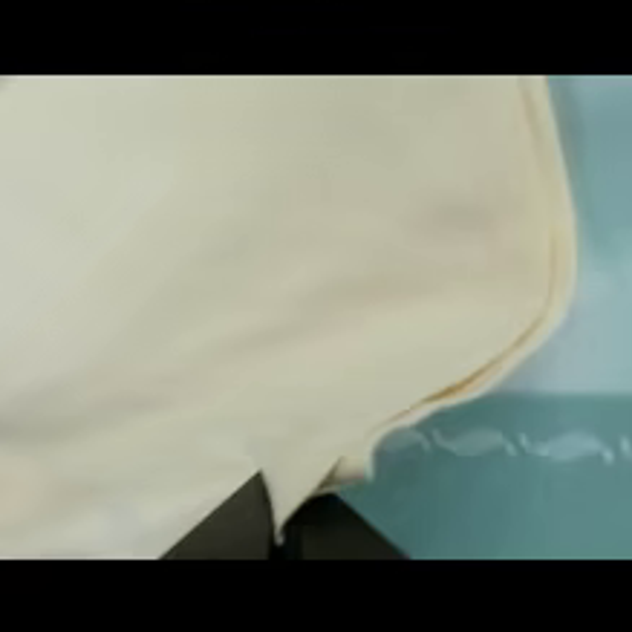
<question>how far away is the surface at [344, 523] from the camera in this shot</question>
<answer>about 5.8 in</answer>
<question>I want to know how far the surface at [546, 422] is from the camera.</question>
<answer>about 9.6 in</answer>
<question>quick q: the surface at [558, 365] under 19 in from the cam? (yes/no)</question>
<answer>yes</answer>
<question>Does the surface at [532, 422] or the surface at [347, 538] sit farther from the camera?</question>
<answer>the surface at [532, 422]</answer>
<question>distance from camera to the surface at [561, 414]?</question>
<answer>about 9.5 in</answer>
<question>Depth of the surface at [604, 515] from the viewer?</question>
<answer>about 9.6 in</answer>
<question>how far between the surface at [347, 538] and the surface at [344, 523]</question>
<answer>about 0.3 in</answer>
